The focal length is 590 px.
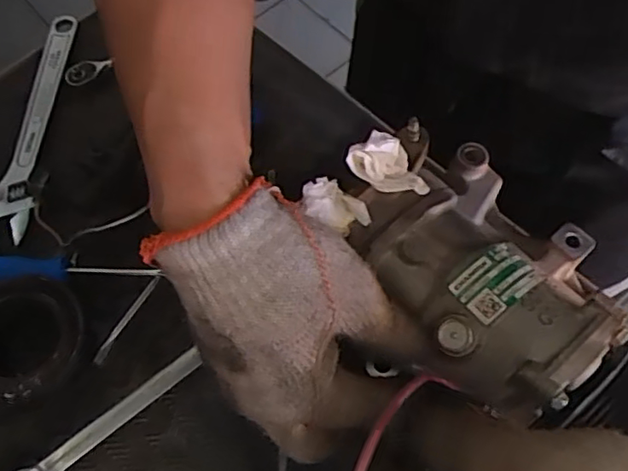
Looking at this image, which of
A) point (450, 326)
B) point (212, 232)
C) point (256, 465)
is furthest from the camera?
point (256, 465)

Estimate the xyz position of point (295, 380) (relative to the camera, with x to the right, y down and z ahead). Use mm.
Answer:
(-8, 64, 258)

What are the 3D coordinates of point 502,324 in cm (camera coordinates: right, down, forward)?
(9.5, 4.5, 30.2)

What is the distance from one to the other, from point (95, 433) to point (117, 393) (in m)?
0.032

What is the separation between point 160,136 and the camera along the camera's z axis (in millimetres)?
267

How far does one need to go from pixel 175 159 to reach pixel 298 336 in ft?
0.319

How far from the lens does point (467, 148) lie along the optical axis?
14.62 inches

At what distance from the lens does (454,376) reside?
0.302 metres

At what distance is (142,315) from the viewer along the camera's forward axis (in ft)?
1.434

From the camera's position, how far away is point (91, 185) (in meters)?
0.441

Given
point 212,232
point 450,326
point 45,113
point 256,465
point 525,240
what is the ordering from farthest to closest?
point 45,113 → point 256,465 → point 525,240 → point 450,326 → point 212,232

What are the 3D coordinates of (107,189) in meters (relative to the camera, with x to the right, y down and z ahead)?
(-0.159, -0.035, 0.446)

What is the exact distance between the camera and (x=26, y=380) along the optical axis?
0.387 metres

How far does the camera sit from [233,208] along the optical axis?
0.260 metres

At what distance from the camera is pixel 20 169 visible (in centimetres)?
49.1

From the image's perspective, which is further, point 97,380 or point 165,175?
point 97,380

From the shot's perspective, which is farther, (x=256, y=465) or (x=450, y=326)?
(x=256, y=465)

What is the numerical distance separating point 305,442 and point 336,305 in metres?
0.082

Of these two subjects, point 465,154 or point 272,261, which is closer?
point 272,261

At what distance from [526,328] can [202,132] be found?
0.185 meters

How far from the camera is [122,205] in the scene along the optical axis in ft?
1.508

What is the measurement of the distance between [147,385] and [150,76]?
0.229 metres

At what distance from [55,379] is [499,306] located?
0.296 metres
